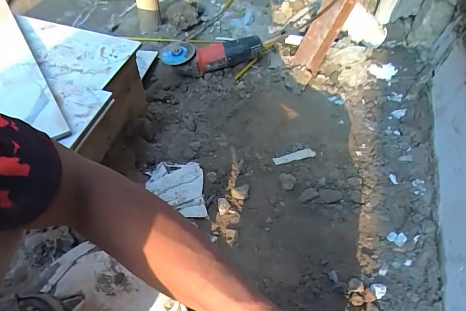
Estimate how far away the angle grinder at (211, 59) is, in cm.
87.7
